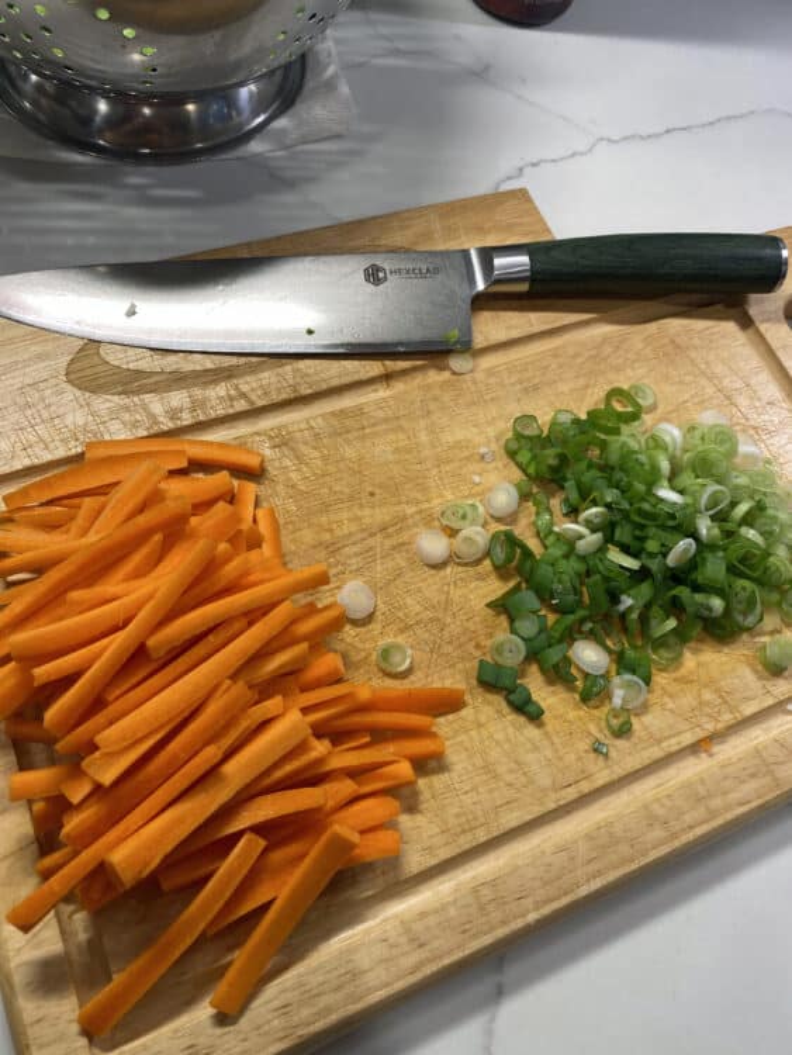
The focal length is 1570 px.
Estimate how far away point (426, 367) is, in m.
0.71
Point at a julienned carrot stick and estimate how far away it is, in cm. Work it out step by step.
Position in the image: (107, 843)
Edges: (11, 924), (214, 750)
Span in the image = sqrt((214 - 11)^2 + (924 - 750)^2) = 267 px
Physical span: about 9.2 cm
Depth = focal length * physical span / span in the image = 1570 * 9.2 / 267 = 54.1 cm
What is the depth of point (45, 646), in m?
0.55
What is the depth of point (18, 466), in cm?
64.9
